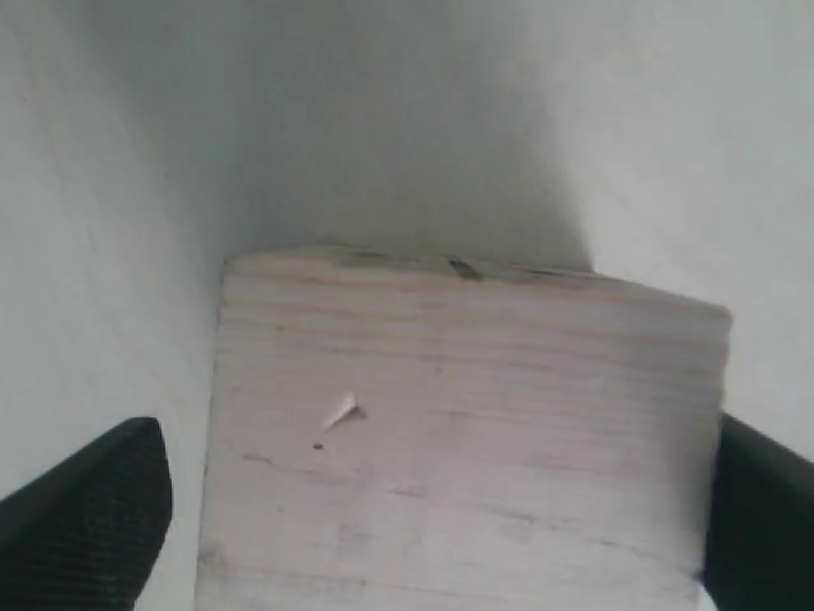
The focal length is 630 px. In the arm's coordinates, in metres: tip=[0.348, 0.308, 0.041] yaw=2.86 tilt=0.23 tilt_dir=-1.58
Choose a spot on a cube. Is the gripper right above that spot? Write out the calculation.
Cube: at (458, 434)
Going straight down, the gripper lands at: (413, 457)
Gap right in the image ≈ 0.007 m
Gap up in the image ≈ 0.015 m
Image right, in the arm's axes = (cos(yaw), sin(yaw)) = (cos(2.86), sin(2.86)) = (-0.961, 0.278)
Image up, in the arm's axes = (-sin(yaw), cos(yaw)) = (-0.278, -0.961)
Move = gap right * image right + gap up * image up = 0.007 * (-0.961, 0.278) + 0.015 * (-0.278, -0.961) = (-0.011, -0.012) m
Target = tip + move = (0.348, 0.308) + (-0.011, -0.012) = (0.337, 0.296) m
Length of the move = sqrt((-0.011)^2 + (-0.012)^2) = 0.016 m
Lined up (within 0.02 m)? 0.016 < 0.02, so yes
